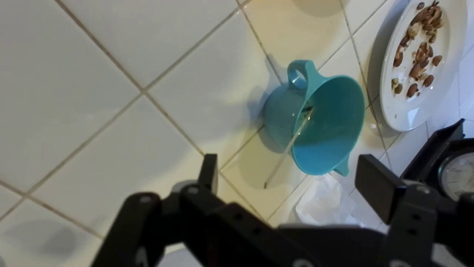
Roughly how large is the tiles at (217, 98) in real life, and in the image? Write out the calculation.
True size ≈ 10.5 cm
Endpoints: (183, 130), (263, 57)
Apparent size = √((263 - 183)² + (130 - 57)²) = 108 px
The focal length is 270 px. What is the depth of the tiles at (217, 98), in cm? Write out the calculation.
Distance from the camera = focal length · true size / apparent size = 270 · 10.5 / 108 = 26.2 cm
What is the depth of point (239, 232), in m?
0.084
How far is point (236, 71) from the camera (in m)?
0.253
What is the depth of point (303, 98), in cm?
22.7
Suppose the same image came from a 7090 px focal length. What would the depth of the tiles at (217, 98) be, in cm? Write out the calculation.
Distance from the camera = focal length · true size / apparent size = 7090 · 10.5 / 108 = 689.3 cm
